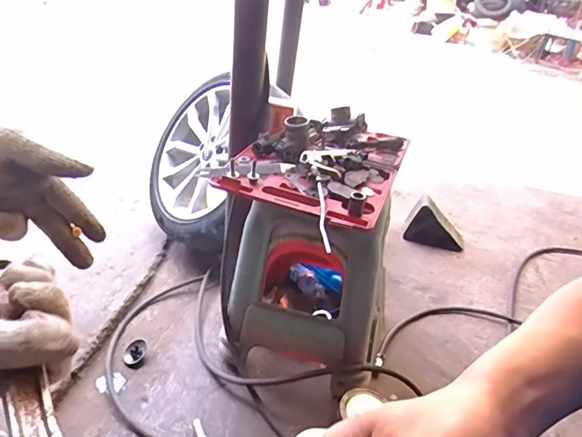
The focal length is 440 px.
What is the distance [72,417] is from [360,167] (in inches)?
35.35

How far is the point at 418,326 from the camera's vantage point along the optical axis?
4.476 feet

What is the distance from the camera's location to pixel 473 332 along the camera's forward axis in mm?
1376

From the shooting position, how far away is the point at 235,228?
1081mm

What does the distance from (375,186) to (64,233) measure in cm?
63.2

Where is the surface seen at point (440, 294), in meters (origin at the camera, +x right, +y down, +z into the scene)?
(0.511, 0.261, 1.520)

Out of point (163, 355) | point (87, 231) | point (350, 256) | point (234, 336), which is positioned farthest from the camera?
point (163, 355)

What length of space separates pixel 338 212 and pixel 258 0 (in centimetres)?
44.6

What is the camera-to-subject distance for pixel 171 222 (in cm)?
159.1

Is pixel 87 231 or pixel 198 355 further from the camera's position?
pixel 198 355

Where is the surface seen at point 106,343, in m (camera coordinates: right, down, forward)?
(-0.531, 0.360, 1.280)

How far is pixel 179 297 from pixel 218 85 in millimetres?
764

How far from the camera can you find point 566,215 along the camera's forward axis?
2148 millimetres

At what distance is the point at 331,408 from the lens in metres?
1.090

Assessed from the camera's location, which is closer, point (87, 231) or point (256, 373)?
point (87, 231)

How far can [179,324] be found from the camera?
1.365 metres

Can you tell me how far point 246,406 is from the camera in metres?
1.068

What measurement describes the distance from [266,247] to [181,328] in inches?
19.95

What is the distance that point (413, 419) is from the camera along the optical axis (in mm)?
212

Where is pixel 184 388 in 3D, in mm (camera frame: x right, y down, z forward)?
(-268, 430, 1122)

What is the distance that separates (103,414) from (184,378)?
0.209 m

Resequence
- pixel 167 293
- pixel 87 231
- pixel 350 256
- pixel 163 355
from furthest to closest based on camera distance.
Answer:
pixel 167 293 → pixel 163 355 → pixel 350 256 → pixel 87 231

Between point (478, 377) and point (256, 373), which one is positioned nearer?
point (478, 377)
